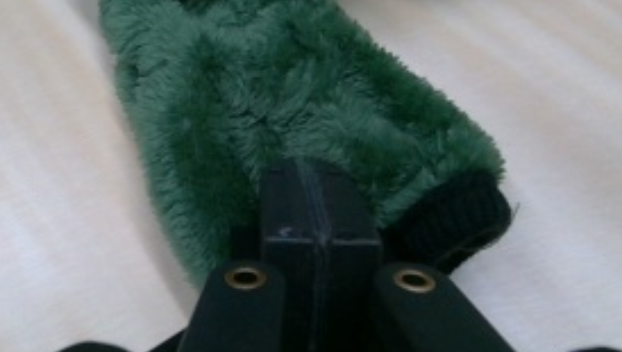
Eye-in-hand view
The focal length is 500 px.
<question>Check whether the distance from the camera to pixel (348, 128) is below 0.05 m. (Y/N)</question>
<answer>N</answer>
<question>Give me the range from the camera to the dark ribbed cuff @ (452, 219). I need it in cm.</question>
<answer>Its depth is about 8.7 cm.</answer>
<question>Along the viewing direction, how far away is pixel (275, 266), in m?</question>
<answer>0.073 m or so.</answer>
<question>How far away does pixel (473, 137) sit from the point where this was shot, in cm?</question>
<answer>About 9.3 cm.</answer>
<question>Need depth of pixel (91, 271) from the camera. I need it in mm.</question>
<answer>It's 110 mm away.</answer>
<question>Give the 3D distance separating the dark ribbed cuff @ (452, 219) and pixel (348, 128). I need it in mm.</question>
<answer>It's about 25 mm.</answer>
